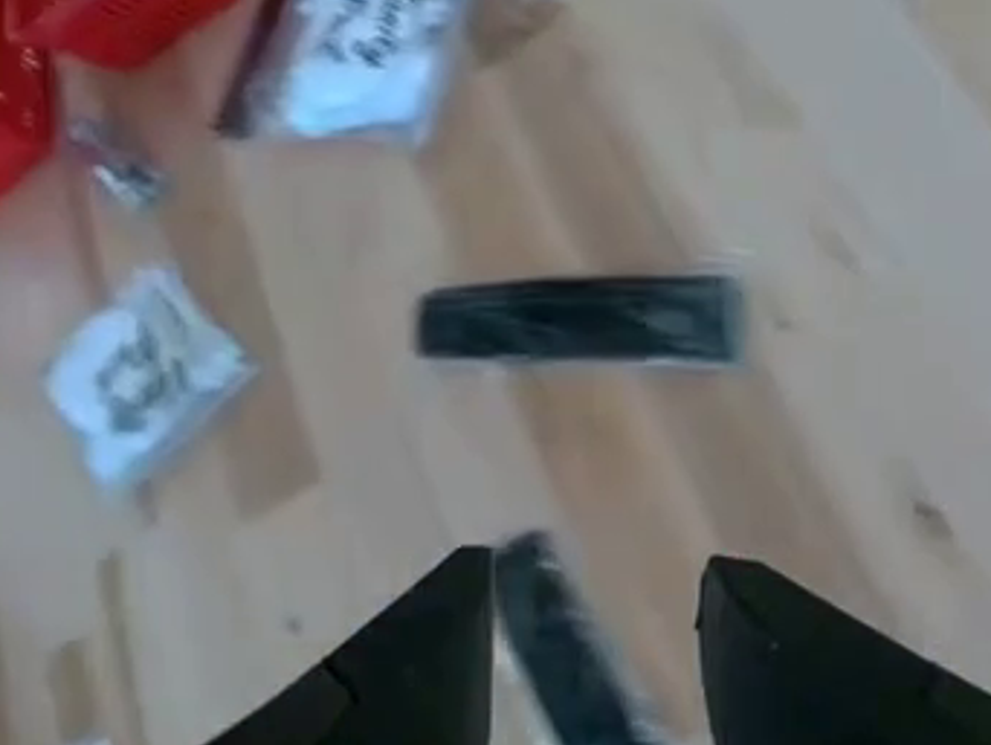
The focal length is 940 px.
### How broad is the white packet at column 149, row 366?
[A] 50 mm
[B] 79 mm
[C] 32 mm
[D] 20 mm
B

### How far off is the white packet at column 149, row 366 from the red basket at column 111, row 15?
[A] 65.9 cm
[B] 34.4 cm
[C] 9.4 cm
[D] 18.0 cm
D

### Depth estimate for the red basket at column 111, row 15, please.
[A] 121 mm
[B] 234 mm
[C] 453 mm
C

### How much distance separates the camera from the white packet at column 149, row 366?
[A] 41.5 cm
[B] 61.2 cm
A

